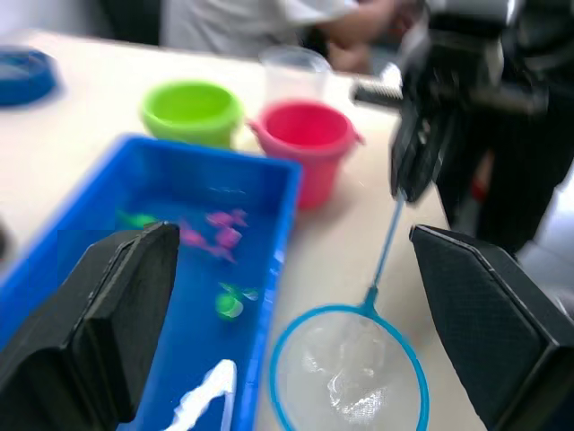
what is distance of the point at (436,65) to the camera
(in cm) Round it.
Estimated at 21 cm.

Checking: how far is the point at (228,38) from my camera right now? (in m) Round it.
About 0.91 m.

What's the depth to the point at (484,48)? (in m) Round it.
About 0.20 m.

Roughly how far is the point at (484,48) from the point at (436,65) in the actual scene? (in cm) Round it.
Looks like 3 cm.

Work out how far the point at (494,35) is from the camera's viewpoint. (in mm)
Somewhere near 199 mm.

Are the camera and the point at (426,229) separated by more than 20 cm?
nope

